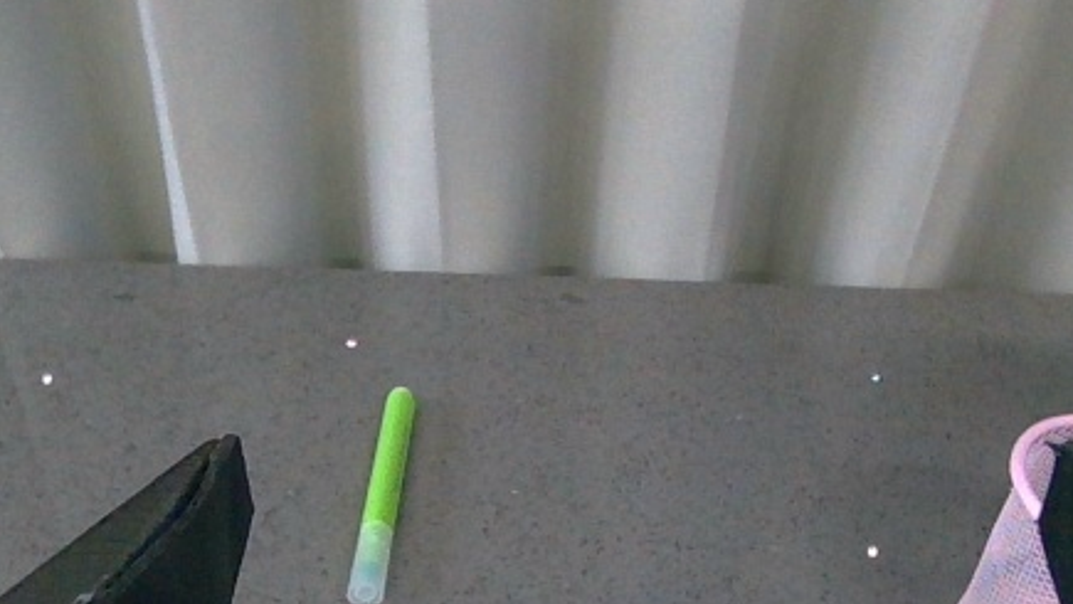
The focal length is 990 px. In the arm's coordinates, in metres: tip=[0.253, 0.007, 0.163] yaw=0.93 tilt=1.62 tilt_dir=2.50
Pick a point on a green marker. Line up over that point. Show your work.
Green marker: at (368, 573)
Spot straight below the gripper: below the image
Error right in the image ≈ -0.081 m
Error up in the image ≈ 0.248 m
Image right, in the arm's axes = (cos(yaw), sin(yaw)) = (cos(0.93), sin(0.93)) = (0.598, 0.802)
Image up, in the arm's axes = (-sin(yaw), cos(yaw)) = (-0.802, 0.598)
Move = error right × image right + error up × image up = -0.081 × (0.598, 0.802) + 0.248 × (-0.802, 0.598) = (-0.247, 0.083) m
Target = tip + move = (0.253, 0.007) + (-0.247, 0.083) = (0.006, 0.090) m
Length of the move = √((-0.247)² + 0.083²) = 0.261 m
Lined up to begin with (within 0.02 m)? 0.261 ≥ 0.02, so no
